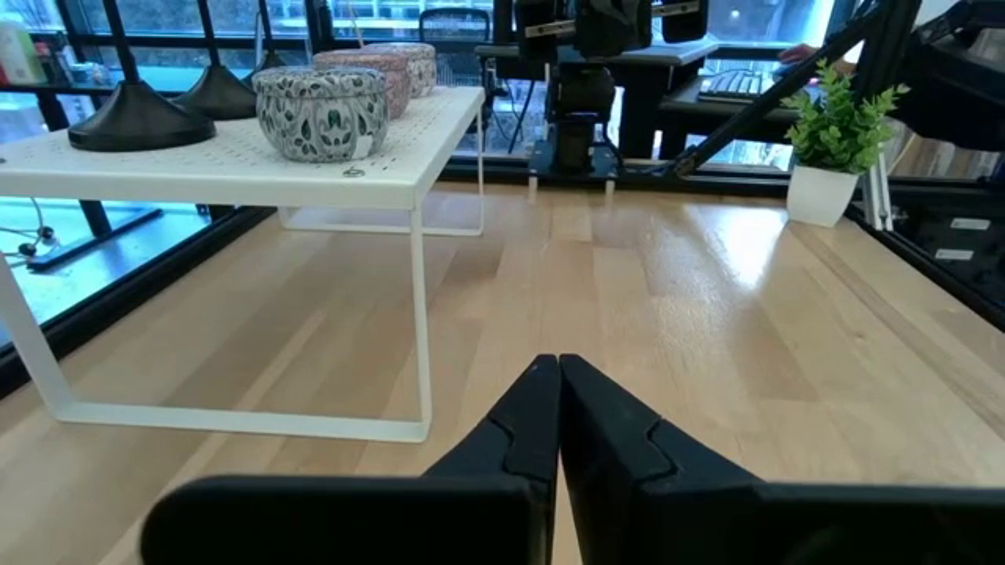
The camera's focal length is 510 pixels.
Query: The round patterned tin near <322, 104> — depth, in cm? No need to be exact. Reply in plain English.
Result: The round patterned tin near <322, 104> sits about 23 cm away.
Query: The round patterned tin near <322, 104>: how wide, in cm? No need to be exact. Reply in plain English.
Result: My estimate is 4 cm.
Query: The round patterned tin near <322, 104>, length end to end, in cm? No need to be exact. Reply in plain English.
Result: Best guess, 6 cm.
